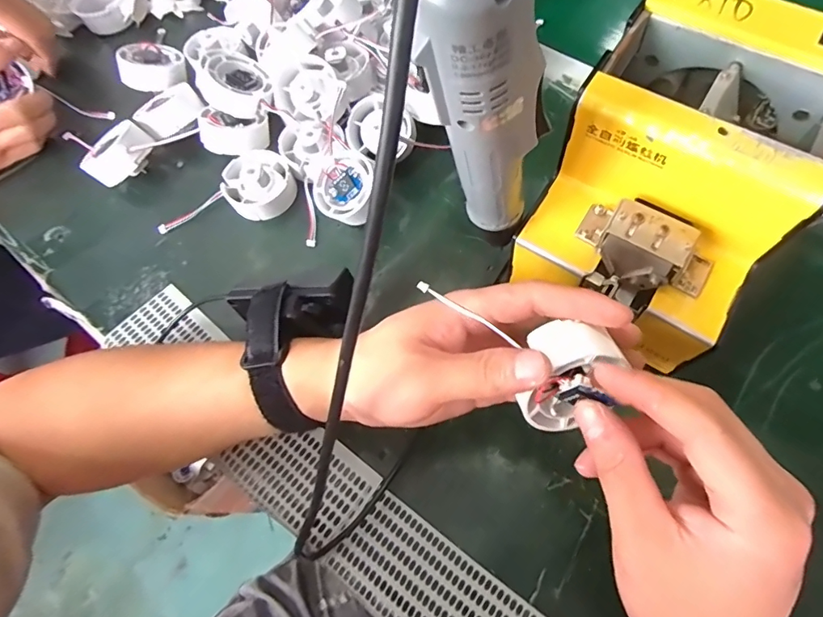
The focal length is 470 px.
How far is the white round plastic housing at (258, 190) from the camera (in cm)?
39.0
